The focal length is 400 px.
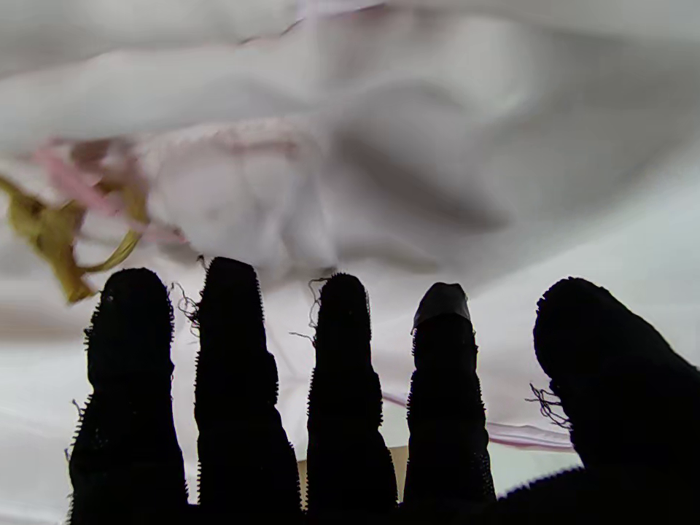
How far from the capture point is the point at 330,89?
0.143 m

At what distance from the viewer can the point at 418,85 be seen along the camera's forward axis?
5.71 inches

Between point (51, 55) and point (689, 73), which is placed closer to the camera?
point (51, 55)

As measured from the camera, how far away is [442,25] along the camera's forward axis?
12.8 centimetres

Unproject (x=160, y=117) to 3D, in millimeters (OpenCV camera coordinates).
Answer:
(-69, -53, 142)

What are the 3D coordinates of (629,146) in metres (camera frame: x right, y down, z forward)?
(0.127, -0.053, 0.185)

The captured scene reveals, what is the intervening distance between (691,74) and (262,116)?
166mm

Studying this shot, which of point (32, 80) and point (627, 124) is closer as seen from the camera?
point (32, 80)

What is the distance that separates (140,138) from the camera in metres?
0.146

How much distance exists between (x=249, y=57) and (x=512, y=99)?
9.9 centimetres

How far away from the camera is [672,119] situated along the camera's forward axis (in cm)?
17.4

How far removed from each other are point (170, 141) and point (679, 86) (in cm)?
20.1

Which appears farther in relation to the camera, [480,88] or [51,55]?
[480,88]

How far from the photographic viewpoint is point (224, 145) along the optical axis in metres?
0.154

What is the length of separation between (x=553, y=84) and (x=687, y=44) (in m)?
0.047

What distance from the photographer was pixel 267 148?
15.8cm

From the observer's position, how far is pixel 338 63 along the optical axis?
134mm
